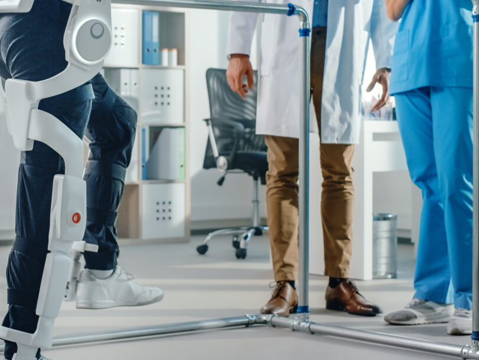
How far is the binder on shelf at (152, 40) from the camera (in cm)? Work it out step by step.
Endpoints: (151, 10), (151, 65)
Real size ≈ 28.6 cm
Size in pixels = 65 - 10 = 55 px
Focal length ≈ 1000 px
Depth = focal length × real size / size in pixels = 1000 × 28.6 / 55 = 520.0 cm
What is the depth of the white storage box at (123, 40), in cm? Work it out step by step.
Endpoints: (124, 8), (121, 66)
Real size ≈ 30.7 cm
Size in pixels = √((124 - 121)² + (66 - 8)²) = 58 px
Depth = focal length × real size / size in pixels = 1000 × 30.7 / 58 = 529.3 cm
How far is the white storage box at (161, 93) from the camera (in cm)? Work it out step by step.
Endpoints: (161, 68), (161, 124)
Real size ≈ 29.7 cm
Size in pixels = 124 - 68 = 56 px
Depth = focal length × real size / size in pixels = 1000 × 29.7 / 56 = 530.4 cm
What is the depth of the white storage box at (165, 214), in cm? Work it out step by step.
Endpoints: (162, 182), (162, 238)
Real size ≈ 29.3 cm
Size in pixels = 238 - 182 = 56 px
Depth = focal length × real size / size in pixels = 1000 × 29.3 / 56 = 523.2 cm
